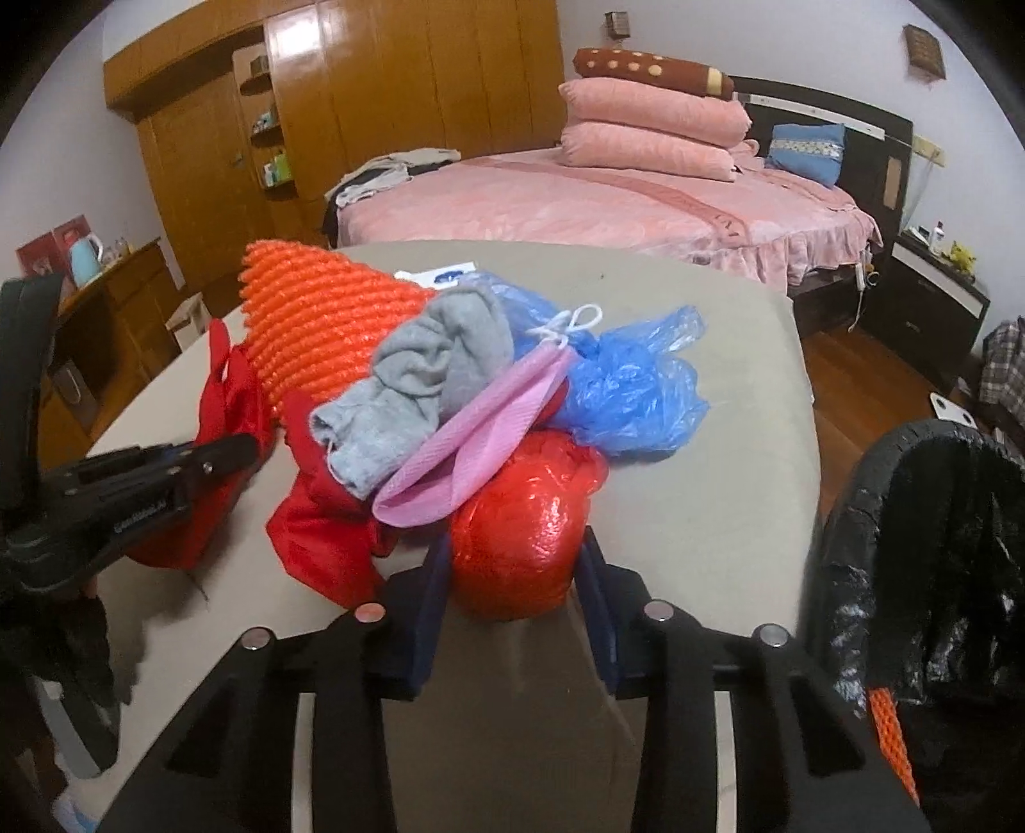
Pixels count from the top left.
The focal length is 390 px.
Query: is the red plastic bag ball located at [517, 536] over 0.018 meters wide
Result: Yes
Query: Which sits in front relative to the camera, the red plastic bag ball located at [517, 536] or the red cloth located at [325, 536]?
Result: red plastic bag ball
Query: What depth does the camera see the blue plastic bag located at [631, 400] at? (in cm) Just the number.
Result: 14.7
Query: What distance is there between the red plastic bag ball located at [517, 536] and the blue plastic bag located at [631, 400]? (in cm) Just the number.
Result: 7.3
